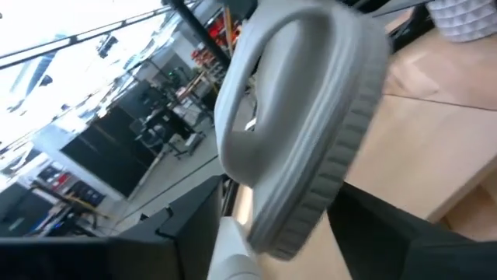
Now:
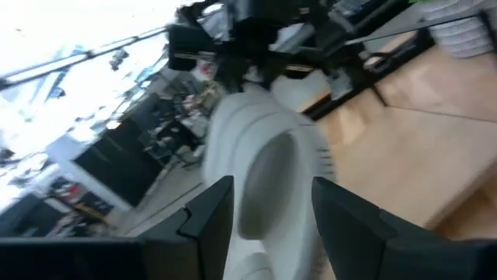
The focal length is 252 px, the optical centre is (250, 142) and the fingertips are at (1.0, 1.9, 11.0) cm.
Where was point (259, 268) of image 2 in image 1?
[238, 272]
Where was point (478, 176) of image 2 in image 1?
[479, 171]
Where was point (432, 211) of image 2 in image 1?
[432, 208]
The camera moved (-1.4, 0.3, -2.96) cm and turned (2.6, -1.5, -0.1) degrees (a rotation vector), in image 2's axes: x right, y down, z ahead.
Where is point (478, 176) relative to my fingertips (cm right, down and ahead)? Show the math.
Match in image 1: (479, 171)
Lens distortion: small
Corrected for the turn = (479, 171) rotated by (-2.6, 1.5, 0.1) degrees = (493, 184)
Shift in x = 493 − 478 = 15 px
Pixels from centre = 493 − 250 = 243 px
Depth = (focal length × move right − pixels from centre × move ahead) ÷ shift = (252 × (-1.4) − 243 × (-2.96)) ÷ 15 = (-352.8 − (-719.28)) ÷ 15 = 366.48 ÷ 15 = 24.4 cm
Right of the camera ≈ 22.4 cm
Down from the camera ≈ 3.4 cm
From the fingertips = (right, down, depth) − fingertips = (22.4, 3.4, 24.4) − (1.0, 1.9, 11.0) = (21.4, 1.5, 13.4) cm
Between the fingers? no
